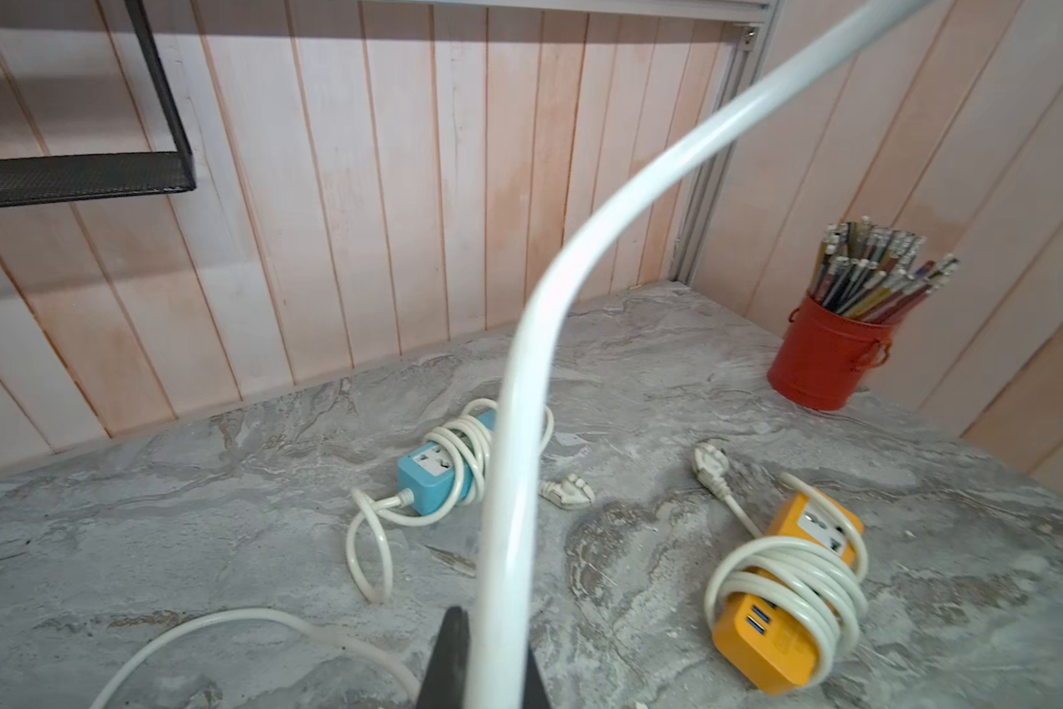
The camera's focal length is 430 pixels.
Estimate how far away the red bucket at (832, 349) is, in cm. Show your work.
True size: about 11.0 cm
Edge pixels: (814, 408), (843, 317)
Size in pixels = sqrt((843 - 814)^2 + (408 - 317)^2) = 96 px
Depth = focal length * true size / size in pixels = 430 * 11.0 / 96 = 49.3 cm
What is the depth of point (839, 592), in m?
0.29
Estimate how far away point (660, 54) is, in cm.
58.6
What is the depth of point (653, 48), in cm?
57.6
